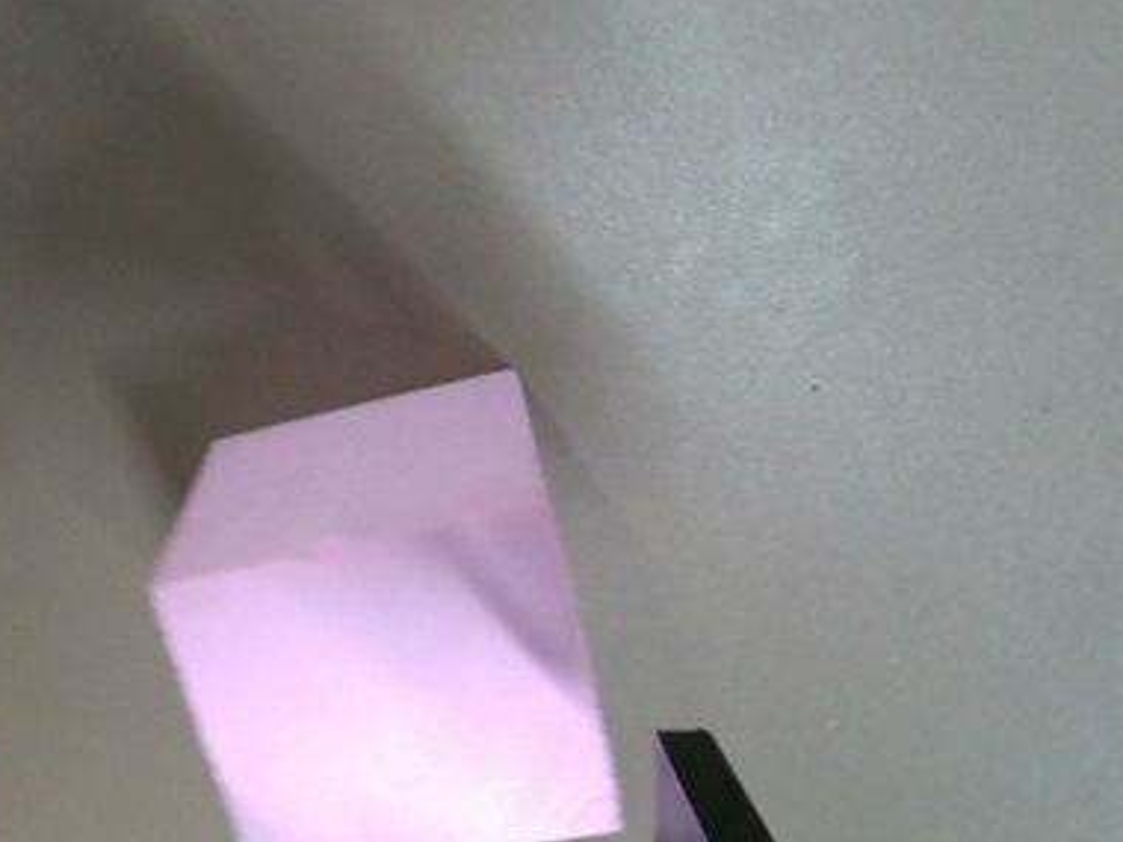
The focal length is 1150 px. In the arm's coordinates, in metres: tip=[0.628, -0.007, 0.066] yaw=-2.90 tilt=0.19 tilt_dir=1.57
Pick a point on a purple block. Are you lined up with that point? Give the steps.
Purple block: at (367, 610)
Where the gripper would land: (327, 716)
Gap right in the image ≈ 0.006 m
Gap up in the image ≈ 0.018 m
Image right, in the arm's axes = (cos(yaw), sin(yaw)) = (cos(-2.90), sin(-2.90)) = (-0.971, -0.239)
Image up, in the arm's axes = (-sin(yaw), cos(yaw)) = (0.239, -0.971)
Move = gap right × image right + gap up × image up = 0.006 × (-0.971, -0.239) + 0.018 × (0.239, -0.971) = (-0.002, -0.019) m
Target = tip + move = (0.628, -0.007) + (-0.002, -0.019) = (0.626, -0.026) m
Length of the move = √((-0.002)² + (-0.019)²) = 0.019 m
Lined up (within 0.02 m)? 0.019 < 0.02, so yes
